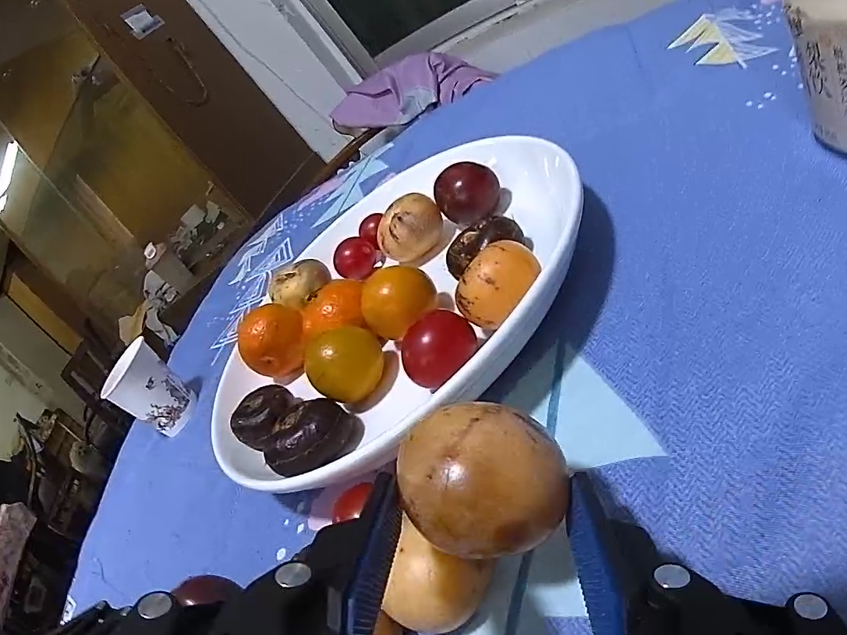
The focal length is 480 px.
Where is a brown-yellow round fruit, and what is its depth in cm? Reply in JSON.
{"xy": [480, 473], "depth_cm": 10.4}
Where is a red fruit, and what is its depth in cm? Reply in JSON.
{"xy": [441, 340], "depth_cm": 18.7}
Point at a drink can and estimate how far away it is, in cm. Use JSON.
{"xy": [822, 15], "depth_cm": 12.0}
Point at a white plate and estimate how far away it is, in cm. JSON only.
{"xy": [536, 171], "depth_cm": 25.2}
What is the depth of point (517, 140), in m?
0.27
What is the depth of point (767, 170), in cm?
19.4
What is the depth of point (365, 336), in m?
0.22
